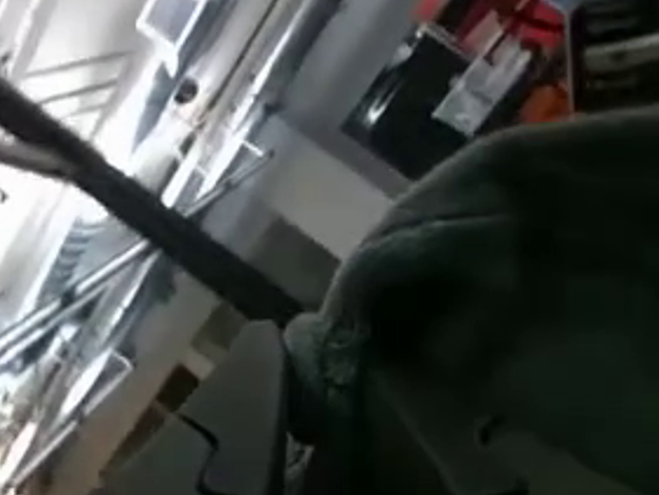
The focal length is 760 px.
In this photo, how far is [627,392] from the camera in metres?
0.103

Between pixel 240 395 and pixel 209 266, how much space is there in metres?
0.670

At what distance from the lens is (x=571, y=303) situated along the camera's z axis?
0.341ft

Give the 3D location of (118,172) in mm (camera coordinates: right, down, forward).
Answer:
(-212, -75, 735)

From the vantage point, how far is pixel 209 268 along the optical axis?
74.0 centimetres

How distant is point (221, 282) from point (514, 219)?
2.147ft

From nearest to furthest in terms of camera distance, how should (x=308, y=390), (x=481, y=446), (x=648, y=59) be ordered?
1. (x=481, y=446)
2. (x=308, y=390)
3. (x=648, y=59)

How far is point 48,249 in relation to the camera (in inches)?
175.68

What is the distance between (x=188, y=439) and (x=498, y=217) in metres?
0.051

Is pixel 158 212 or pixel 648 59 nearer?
pixel 648 59

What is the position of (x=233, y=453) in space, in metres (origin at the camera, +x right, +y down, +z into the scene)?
(-0.009, 0.018, 0.067)

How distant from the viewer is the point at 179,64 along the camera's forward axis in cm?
435.3

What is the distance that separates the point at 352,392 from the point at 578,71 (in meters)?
0.294

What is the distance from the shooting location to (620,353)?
4.11 inches

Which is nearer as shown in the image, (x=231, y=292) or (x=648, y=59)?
(x=648, y=59)

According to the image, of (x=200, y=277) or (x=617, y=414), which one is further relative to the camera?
(x=200, y=277)

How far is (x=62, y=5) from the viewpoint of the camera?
3.371 meters

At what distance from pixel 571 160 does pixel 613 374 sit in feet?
0.092

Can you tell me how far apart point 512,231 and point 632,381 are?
25 millimetres

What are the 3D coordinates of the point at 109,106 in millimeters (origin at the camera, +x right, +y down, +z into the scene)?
(-1301, -825, 4306)

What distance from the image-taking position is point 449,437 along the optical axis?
72 mm

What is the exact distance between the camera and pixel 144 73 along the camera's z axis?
4.292m

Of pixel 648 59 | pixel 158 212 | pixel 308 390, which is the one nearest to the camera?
pixel 308 390
